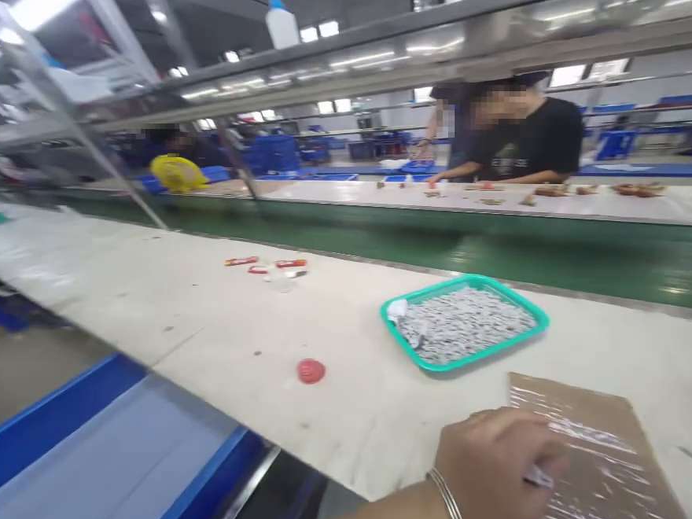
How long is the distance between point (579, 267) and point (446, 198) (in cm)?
93.7

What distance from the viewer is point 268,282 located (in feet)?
1.933

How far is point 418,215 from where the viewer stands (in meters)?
1.127

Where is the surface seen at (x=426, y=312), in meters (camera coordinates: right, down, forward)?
(0.134, 0.115, 0.401)

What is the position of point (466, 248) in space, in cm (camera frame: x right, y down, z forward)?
(43.9, -5.4, 85.1)

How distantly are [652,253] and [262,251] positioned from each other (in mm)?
1994

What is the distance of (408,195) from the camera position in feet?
3.640

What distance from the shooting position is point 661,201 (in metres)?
0.702

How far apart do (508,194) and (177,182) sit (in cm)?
188.3

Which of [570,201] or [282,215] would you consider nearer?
[570,201]

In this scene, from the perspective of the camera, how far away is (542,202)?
76.9 cm

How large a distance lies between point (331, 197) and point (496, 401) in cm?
125.3

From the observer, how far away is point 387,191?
3.909 ft

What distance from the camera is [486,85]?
925 mm

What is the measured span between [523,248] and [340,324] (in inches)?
40.84

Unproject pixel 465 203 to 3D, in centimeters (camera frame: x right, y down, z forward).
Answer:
(46.2, -28.6, 89.4)

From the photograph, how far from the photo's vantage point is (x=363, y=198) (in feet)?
4.183

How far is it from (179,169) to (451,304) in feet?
6.255

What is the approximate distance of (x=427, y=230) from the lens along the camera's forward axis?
38.02 inches
